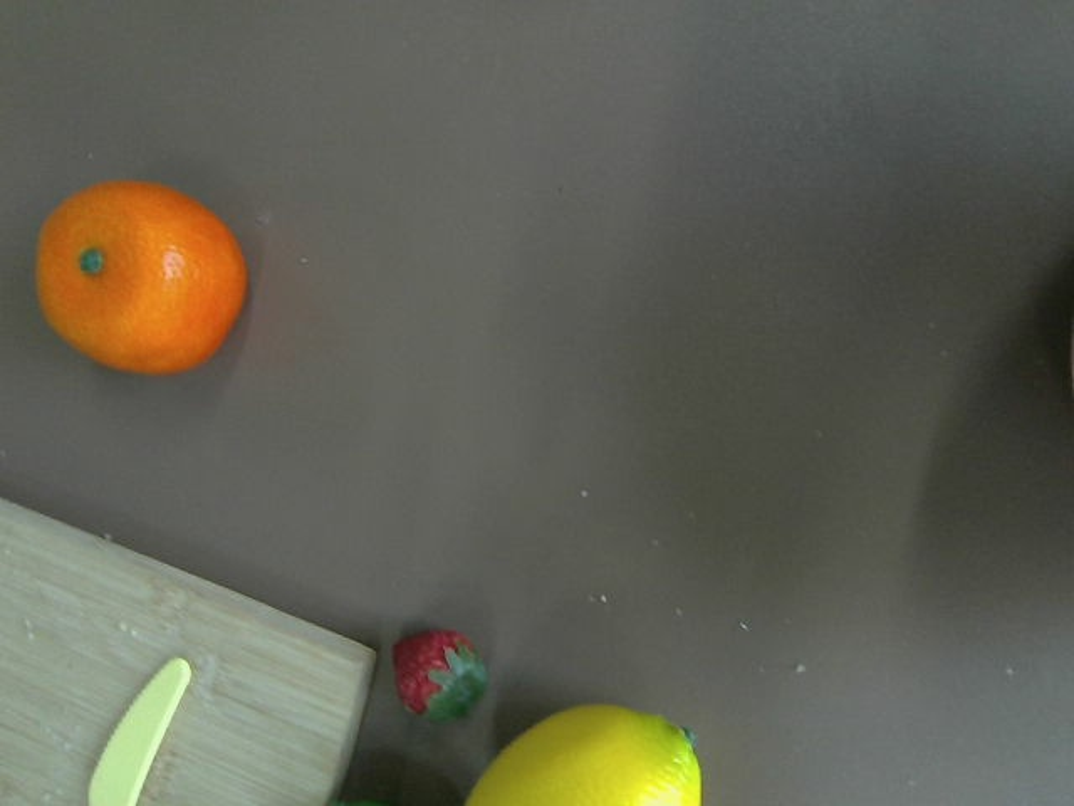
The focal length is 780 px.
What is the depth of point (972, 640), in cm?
26.5
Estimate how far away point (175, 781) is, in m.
0.309
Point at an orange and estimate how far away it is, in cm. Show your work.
Position in the image: (141, 277)
Opposite edges: (141, 182), (141, 373)
Apparent span = 373 - 182 = 191 px
Actual span ~ 7.1 cm
Depth = focal length * actual span / apparent span = 780 * 7.1 / 191 = 29.0 cm
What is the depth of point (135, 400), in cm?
33.7
